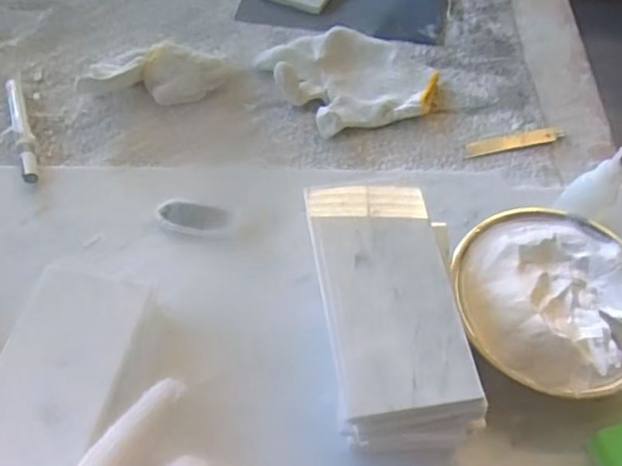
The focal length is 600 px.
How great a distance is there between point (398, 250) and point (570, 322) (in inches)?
6.02

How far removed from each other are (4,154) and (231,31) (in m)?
0.26

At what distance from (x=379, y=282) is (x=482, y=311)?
0.11 m

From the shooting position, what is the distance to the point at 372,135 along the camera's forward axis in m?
0.57

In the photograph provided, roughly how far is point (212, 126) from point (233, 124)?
21mm

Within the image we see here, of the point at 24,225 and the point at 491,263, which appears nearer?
the point at 491,263

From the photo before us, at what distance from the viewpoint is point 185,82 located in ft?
1.91

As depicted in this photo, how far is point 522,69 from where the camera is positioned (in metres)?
0.62

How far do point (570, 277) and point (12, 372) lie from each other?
38.7 cm

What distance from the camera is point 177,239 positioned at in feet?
1.65

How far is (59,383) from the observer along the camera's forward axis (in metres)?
0.37

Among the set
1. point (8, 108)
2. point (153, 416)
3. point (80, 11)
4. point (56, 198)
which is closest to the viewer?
point (153, 416)

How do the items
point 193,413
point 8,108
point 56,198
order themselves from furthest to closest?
point 8,108 > point 56,198 > point 193,413

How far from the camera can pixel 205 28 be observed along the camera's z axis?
655 mm

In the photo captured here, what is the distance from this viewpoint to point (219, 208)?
1.677 ft

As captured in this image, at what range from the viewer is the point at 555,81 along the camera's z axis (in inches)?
24.21

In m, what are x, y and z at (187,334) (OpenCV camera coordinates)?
(-0.094, 0.077, 0.458)

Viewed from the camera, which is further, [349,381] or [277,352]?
[277,352]

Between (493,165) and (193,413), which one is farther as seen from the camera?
(493,165)

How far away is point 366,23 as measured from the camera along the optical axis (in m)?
0.65

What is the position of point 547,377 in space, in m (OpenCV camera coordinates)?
(0.159, 0.097, 0.399)

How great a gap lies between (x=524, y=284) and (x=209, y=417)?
24.3 centimetres

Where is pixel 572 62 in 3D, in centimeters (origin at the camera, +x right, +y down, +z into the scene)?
(27.7, -18.1, 62.9)
